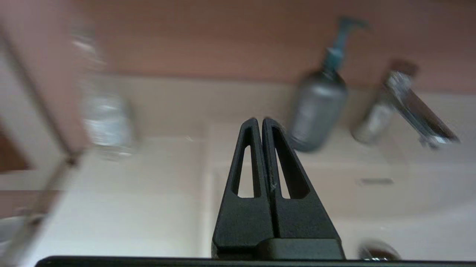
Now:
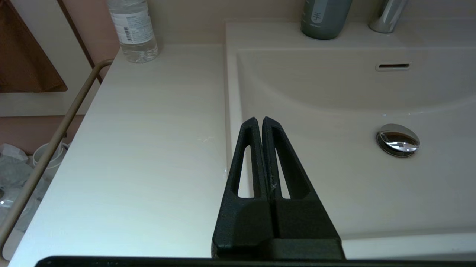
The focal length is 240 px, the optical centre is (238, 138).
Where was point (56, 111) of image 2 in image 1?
[21, 187]
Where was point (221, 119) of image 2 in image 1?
[193, 249]
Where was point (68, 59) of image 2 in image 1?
[38, 144]
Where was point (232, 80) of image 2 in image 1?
[206, 215]
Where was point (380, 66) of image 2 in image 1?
[362, 181]
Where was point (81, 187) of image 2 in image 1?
out of view
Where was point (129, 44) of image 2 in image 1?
[103, 146]
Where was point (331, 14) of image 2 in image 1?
[314, 132]
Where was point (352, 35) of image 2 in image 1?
[335, 145]
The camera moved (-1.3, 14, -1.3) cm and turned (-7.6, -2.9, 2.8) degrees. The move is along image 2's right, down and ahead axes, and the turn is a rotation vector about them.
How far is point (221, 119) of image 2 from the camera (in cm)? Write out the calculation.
In image 1: (193, 249)
Lens distortion: small
Corrected for the turn = (193, 249) rotated by (7.6, 2.9, -2.8) degrees = (212, 213)
Parallax in y = 213 - 119 = 94 px
Pixels from centre = 213 - 138 = 75 px
Depth = (focal length * move down - pixels from centre * move ahead) / parallax = (240 * 14 - 75 * (-1.3)) / 94 = (3360 - (-97.5)) / 94 = 3457.5 / 94 = 36.8 cm
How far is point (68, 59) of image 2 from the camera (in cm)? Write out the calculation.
In image 1: (38, 144)
Lens distortion: small
Corrected for the turn = (38, 144) rotated by (7.6, 2.9, -2.8) degrees = (57, 122)
Parallax in y = 122 - 59 = 63 px
Pixels from centre = 122 - 138 = -16 px
Depth = (focal length * move down - pixels from centre * move ahead) / parallax = (240 * 14 - (-16) * (-1.3)) / 63 = (3360 - 20.8) / 63 = 3339.2 / 63 = 53.0 cm
